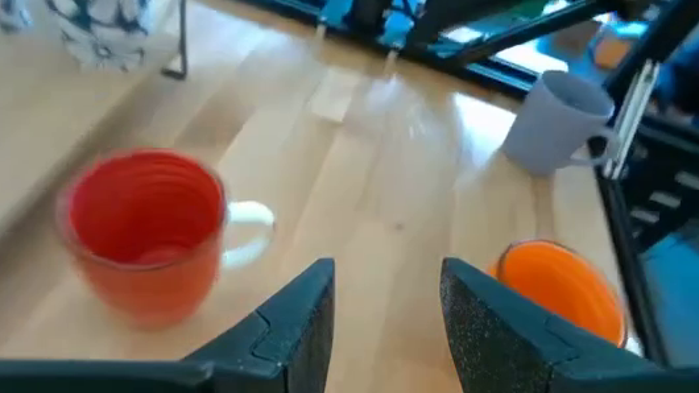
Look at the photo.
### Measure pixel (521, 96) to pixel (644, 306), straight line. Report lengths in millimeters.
328 mm

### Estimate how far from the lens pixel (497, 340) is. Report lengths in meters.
0.074 m

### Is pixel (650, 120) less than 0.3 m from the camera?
nope

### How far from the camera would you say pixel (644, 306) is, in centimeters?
41.2 cm

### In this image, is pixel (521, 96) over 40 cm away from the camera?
yep

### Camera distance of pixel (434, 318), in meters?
0.351 m

